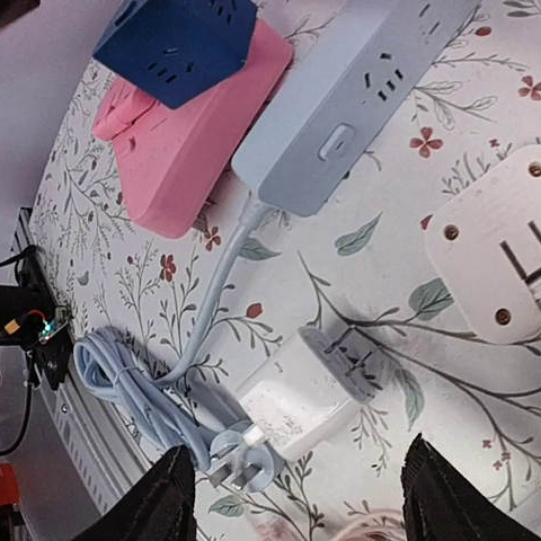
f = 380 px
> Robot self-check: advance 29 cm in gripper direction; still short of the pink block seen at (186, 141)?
no
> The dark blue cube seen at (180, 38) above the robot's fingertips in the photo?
Yes.
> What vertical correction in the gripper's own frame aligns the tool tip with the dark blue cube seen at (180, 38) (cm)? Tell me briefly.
It's 11.9 cm up in the gripper's frame.
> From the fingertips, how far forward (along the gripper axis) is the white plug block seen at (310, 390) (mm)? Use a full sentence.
Only counting the approach direction, the white plug block seen at (310, 390) is forward of the fingertip plane by 46 mm.
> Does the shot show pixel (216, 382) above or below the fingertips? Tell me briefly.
In the shot, pixel (216, 382) is above the fingertips.
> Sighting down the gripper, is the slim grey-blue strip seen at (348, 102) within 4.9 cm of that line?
no
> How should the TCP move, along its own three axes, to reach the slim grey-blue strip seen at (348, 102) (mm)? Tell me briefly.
Shift 21 mm right, 86 mm up and 96 mm forward.
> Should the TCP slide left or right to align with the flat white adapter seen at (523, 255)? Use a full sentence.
To bring the tool in line with the flat white adapter seen at (523, 255), nudge it right.
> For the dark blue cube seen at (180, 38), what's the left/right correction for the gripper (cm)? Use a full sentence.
The arm's lateral step to align the jaws with the dark blue cube seen at (180, 38) is 5.3 cm left.
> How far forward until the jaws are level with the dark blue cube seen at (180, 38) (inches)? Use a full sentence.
To be level with the dark blue cube seen at (180, 38), the gripper must still advance 4.7 in.
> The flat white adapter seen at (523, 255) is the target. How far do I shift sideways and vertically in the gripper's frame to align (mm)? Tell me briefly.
Move 78 mm right and 42 mm up.
